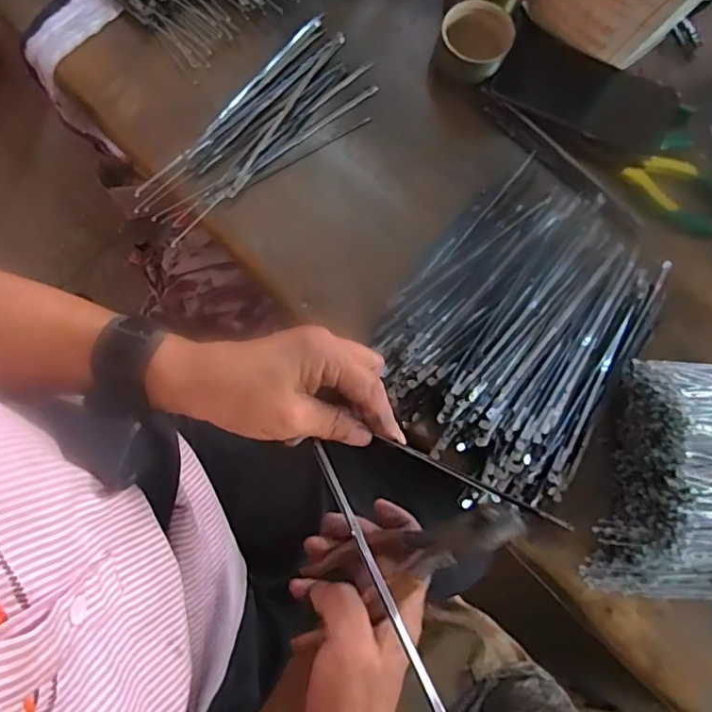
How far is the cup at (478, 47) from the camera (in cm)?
50.0
